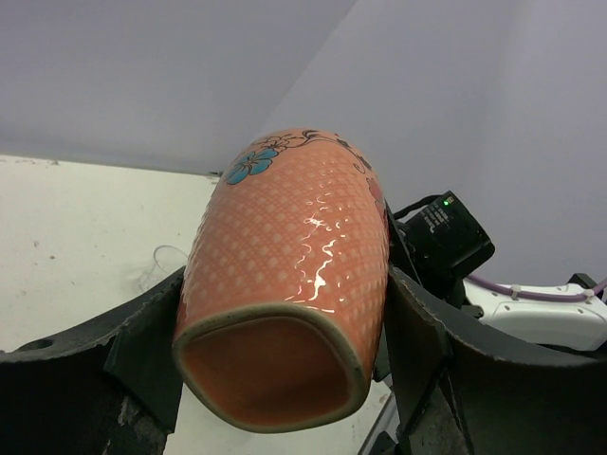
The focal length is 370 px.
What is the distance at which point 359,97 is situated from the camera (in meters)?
0.911

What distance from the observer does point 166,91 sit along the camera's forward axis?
0.729 metres

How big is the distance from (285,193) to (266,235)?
0.057 ft

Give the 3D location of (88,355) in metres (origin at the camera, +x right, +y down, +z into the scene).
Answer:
(-0.042, 0.024, 0.069)

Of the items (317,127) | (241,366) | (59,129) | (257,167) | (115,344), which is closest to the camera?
(115,344)

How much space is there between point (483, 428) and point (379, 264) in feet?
0.188

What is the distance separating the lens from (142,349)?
0.091 metres

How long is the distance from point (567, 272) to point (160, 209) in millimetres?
834

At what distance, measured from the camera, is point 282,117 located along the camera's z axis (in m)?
1.008

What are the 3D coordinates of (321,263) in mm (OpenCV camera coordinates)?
(3, 8, 96)

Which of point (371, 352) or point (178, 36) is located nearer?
point (371, 352)

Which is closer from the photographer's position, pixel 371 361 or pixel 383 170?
pixel 371 361

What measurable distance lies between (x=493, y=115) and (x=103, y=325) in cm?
86.9

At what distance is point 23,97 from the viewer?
558mm

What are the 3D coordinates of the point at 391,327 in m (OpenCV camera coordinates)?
(0.026, 0.031, 0.120)

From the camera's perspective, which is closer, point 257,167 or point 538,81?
point 257,167

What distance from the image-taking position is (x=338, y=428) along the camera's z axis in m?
0.643

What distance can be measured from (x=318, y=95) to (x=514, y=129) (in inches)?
18.56

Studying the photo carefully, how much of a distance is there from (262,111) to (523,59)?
0.614 metres

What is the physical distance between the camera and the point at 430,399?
0.288 feet

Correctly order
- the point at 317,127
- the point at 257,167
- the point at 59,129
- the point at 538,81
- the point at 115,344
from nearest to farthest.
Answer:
1. the point at 115,344
2. the point at 257,167
3. the point at 59,129
4. the point at 538,81
5. the point at 317,127

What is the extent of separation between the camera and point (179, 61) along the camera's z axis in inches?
27.36

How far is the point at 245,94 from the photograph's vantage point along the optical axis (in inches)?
35.04
